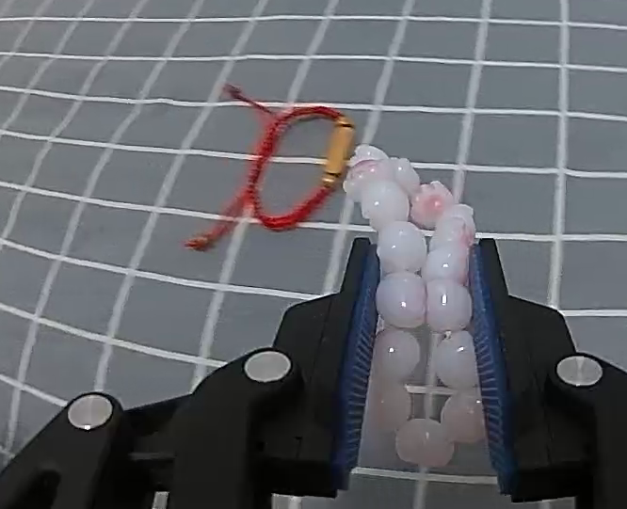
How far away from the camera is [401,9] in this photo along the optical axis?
0.335 meters

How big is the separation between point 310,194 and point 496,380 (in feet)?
0.695

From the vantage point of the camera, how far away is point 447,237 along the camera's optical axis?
0.413 feet

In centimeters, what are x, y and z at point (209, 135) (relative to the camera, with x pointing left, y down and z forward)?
(5.9, -6.3, 31.5)

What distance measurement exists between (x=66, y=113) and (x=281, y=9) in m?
0.160

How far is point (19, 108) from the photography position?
36.0 cm

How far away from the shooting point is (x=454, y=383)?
0.380ft

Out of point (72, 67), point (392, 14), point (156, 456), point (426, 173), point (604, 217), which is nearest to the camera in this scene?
point (156, 456)

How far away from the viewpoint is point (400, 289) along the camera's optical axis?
0.120m

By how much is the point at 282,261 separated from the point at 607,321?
5.82 inches

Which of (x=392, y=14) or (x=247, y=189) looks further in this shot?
(x=392, y=14)

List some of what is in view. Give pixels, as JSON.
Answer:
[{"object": "red cord bracelet", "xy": [295, 181]}, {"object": "pale pink bead bracelet", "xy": [415, 266]}]

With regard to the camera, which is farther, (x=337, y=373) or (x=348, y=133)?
(x=348, y=133)

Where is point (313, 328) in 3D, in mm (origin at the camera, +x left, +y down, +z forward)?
(0, 12, 96)

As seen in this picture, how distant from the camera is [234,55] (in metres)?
0.343

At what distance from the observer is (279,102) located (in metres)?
0.317

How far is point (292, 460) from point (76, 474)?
2.8 centimetres

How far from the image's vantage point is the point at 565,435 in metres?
0.071
